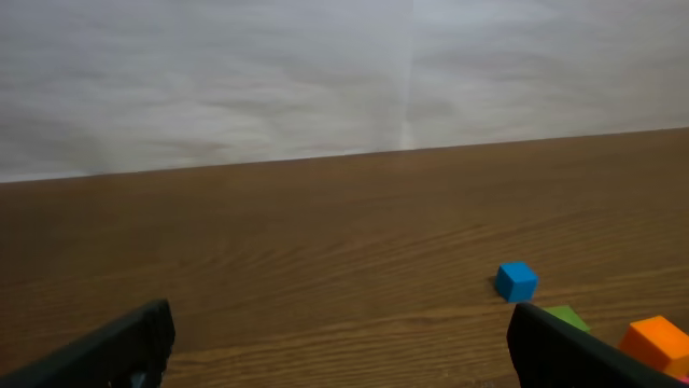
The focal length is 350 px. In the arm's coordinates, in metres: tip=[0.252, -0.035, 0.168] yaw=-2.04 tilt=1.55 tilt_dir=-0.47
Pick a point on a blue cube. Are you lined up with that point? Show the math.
Blue cube: at (517, 281)
Going straight down, the gripper lands: below the picture
Error right in the picture ≈ 0.158 m
Error up in the picture ≈ 0.190 m
Picture right, in the arm's axes = (cos(yaw), sin(yaw)) = (cos(-2.04), sin(-2.04)) = (-0.452, -0.892)
Picture up, in the arm's axes = (-sin(yaw), cos(yaw)) = (0.892, -0.452)
Move = error right * picture right + error up * picture up = 0.158 * (-0.452, -0.892) + 0.190 * (0.892, -0.452) = (0.098, -0.227) m
Target = tip + move = (0.252, -0.035) + (0.098, -0.227) = (0.350, -0.262) m
Length of the move = sqrt(0.098^2 + (-0.227)^2) = 0.247 m
Lined up (within 0.02 m)? 0.247 >= 0.02, so no
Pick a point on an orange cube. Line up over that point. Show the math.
Orange cube: at (659, 344)
Going straight down, the gripper lands: below the picture
Error right in the picture ≈ 0.208 m
Error up in the picture ≈ 0.101 m
Picture right, in the arm's axes = (cos(yaw), sin(yaw)) = (cos(-2.04), sin(-2.04)) = (-0.452, -0.892)
Picture up, in the arm's axes = (-sin(yaw), cos(yaw)) = (0.892, -0.452)
Move = error right * picture right + error up * picture up = 0.208 * (-0.452, -0.892) + 0.101 * (0.892, -0.452) = (-0.004, -0.231) m
Target = tip + move = (0.252, -0.035) + (-0.004, -0.231) = (0.248, -0.266) m
Length of the move = sqrt((-0.004)^2 + (-0.231)^2) = 0.231 m
Lined up already (within 0.02 m)? 0.231 >= 0.02, so no
